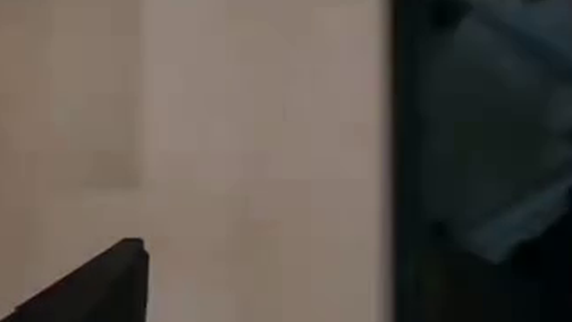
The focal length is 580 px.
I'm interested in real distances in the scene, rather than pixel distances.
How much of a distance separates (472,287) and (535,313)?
0.011 m

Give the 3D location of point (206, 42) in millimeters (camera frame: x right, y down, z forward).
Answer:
(-38, -57, 273)

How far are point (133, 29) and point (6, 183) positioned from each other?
0.092 meters

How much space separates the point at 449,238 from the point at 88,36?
0.201 meters

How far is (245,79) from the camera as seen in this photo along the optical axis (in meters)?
0.277

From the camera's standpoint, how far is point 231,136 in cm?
27.5

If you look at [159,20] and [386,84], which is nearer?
[159,20]

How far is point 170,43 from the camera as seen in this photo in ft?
0.883

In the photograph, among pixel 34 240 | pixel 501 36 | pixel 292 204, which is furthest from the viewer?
pixel 501 36

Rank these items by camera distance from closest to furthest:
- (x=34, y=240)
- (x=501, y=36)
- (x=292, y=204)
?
(x=34, y=240) → (x=292, y=204) → (x=501, y=36)

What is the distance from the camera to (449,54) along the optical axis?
30.0cm

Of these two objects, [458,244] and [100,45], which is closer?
[100,45]

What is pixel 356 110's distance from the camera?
0.289m

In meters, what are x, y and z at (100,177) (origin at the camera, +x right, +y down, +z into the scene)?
(-0.086, 0.008, 0.261)

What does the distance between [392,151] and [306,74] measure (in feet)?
0.187

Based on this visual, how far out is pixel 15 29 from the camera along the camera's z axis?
25.4cm

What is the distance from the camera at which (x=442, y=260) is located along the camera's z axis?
0.320 ft

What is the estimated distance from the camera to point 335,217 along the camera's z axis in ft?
0.935

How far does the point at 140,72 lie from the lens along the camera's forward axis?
0.872 feet

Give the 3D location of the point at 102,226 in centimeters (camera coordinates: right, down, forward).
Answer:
(-8.5, 3.0, 26.0)

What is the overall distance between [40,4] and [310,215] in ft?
0.527

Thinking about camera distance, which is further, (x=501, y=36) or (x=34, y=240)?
(x=501, y=36)

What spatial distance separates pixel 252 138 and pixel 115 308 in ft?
0.648
